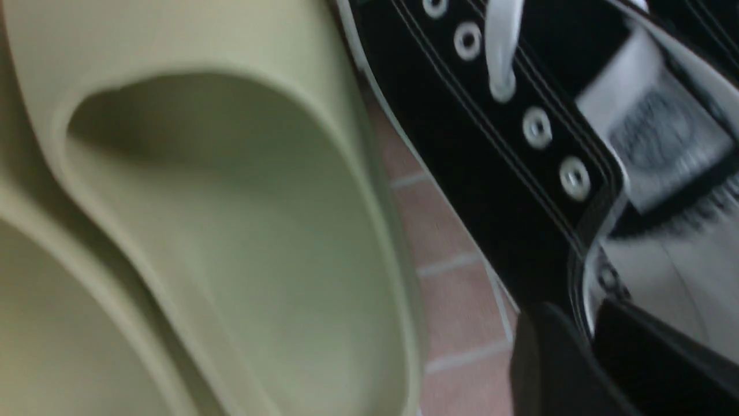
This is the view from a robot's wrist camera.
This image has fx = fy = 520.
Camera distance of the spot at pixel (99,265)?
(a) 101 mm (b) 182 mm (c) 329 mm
(b) 182 mm
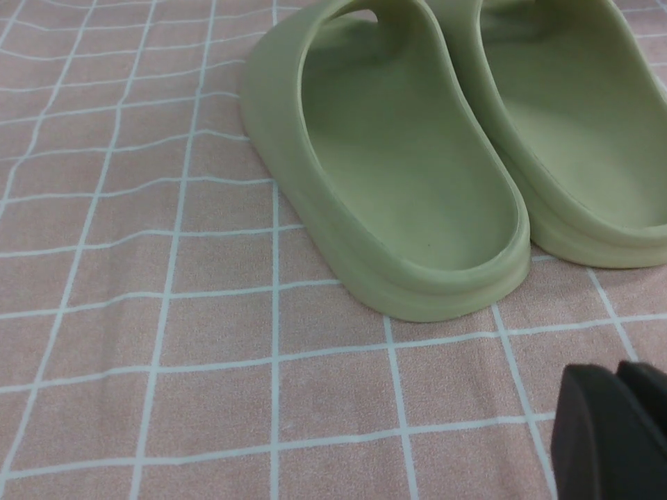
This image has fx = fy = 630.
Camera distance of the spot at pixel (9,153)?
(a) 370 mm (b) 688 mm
(a) 370 mm
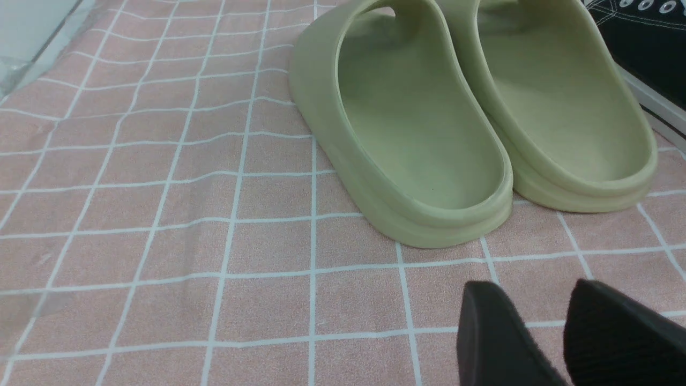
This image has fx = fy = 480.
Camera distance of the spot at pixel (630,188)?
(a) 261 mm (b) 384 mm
(a) 261 mm
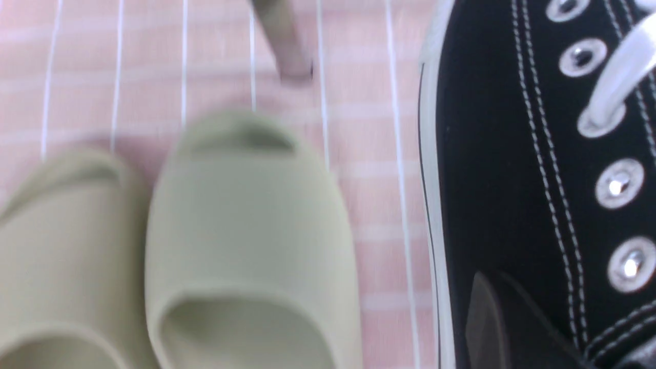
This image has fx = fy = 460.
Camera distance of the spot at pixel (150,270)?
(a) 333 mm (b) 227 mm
(b) 227 mm
